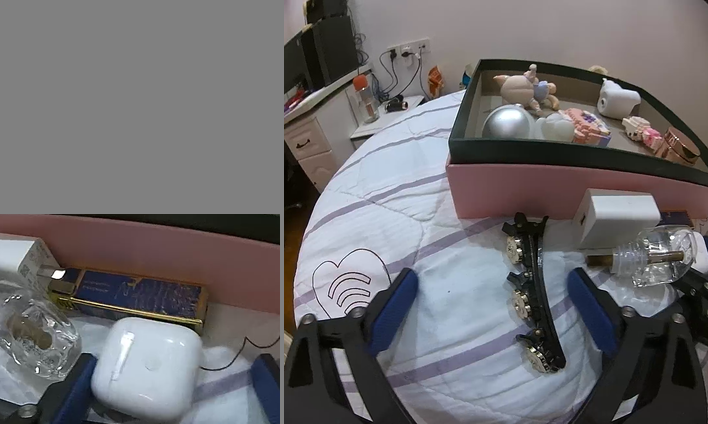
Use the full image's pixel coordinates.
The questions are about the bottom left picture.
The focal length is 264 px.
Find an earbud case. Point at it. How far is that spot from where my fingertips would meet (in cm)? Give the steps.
Where the fingertips would meet: at (176, 364), depth ≈ 12.9 cm
Earbud case: at (147, 370), depth ≈ 9.6 cm
Ahead = object depth − fingertip depth = 9.6 − 12.9 = -3.3 cm
Right of the fingertips ≈ -1.1 cm
Down from the fingertips ≈ -0.7 cm
Distance = √(ahead² + right² + down²) = √((-3.3)² + (-1.1)² + (-0.7)²) = 3.5 cm
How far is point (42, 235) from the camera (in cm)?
11.4
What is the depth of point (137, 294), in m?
0.121
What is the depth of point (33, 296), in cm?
10.0
